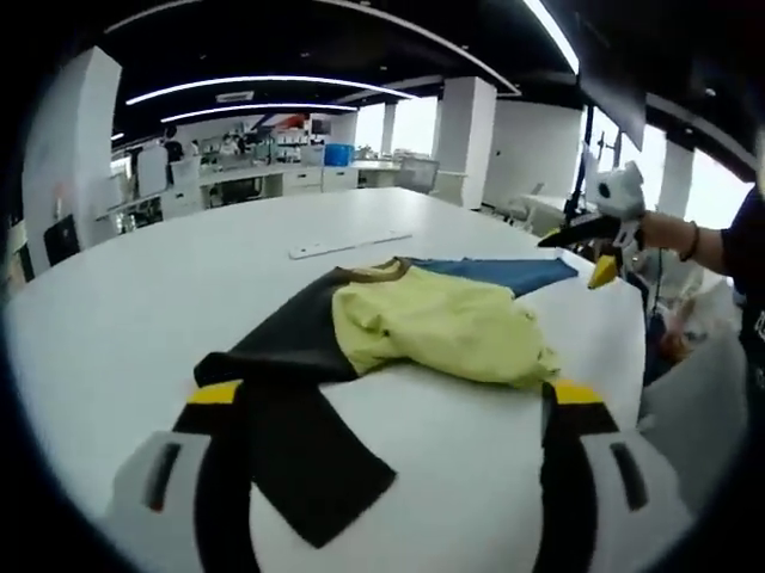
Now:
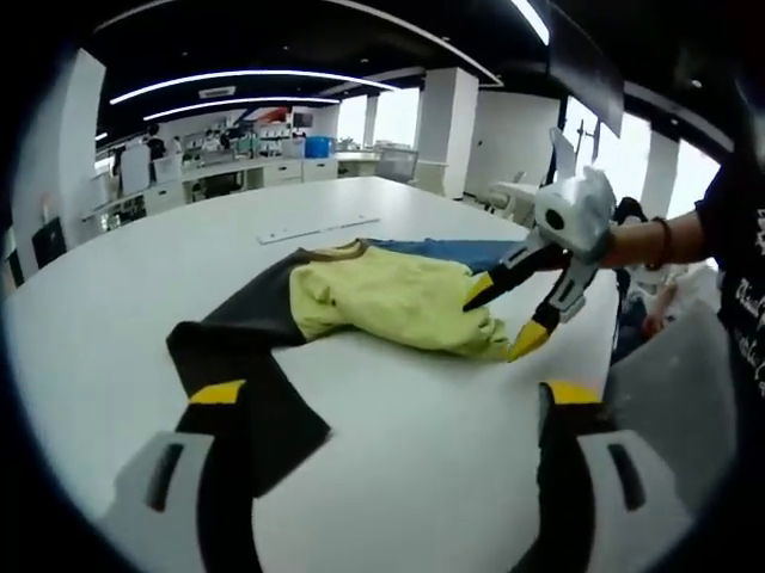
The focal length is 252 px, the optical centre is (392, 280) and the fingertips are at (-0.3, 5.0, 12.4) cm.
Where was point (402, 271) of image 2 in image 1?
[452, 297]
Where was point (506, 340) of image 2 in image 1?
[558, 371]
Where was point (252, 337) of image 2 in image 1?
[298, 371]
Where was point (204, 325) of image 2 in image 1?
[241, 357]
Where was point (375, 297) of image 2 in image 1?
[430, 327]
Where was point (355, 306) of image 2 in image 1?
[410, 336]
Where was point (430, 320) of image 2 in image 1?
[489, 352]
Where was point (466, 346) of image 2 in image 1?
[524, 379]
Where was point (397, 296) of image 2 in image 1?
[452, 326]
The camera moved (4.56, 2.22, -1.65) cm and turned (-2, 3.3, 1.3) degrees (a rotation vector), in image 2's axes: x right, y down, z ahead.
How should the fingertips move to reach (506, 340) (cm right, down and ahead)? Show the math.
In image 1: (558, 371)
Lens distortion: too large to triangulate
Depth ≈ 25.4 cm
Right of the camera ≈ 12.6 cm
Down from the camera ≈ 6.7 cm
Offset = (right, down, depth) - fingertips = (12.6, 6.7, 25.4) - (-0.3, 5.0, 12.4) = (12.9, 1.7, 13.0) cm
Between the fingers? no
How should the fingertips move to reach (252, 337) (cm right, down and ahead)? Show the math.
In image 1: (298, 371)
Lens distortion: too large to triangulate
Depth ≈ 22.5 cm
Right of the camera ≈ -14.4 cm
Down from the camera ≈ 5.9 cm
Offset = (right, down, depth) - fingertips = (-14.4, 5.9, 22.5) - (-0.3, 5.0, 12.4) = (-14.1, 0.9, 10.1) cm
Between the fingers? no
